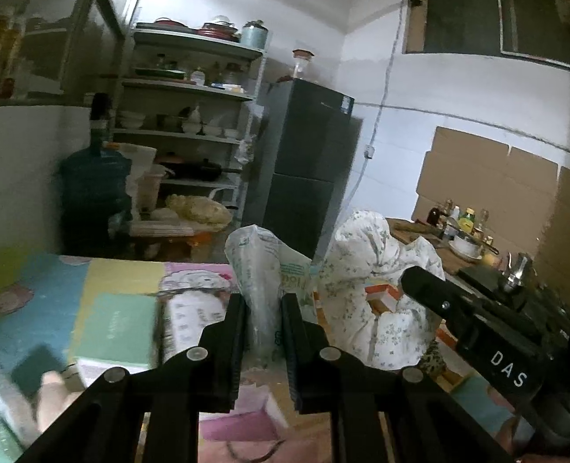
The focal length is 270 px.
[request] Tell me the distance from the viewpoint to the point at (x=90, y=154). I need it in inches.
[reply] 28 in
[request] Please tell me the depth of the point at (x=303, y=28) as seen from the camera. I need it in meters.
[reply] 2.03 m
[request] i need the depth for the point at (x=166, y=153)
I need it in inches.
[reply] 74 in
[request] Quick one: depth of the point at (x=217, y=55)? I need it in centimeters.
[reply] 182 cm
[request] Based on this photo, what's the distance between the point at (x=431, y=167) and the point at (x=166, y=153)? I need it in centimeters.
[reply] 190 cm
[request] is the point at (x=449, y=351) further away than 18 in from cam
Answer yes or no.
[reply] no
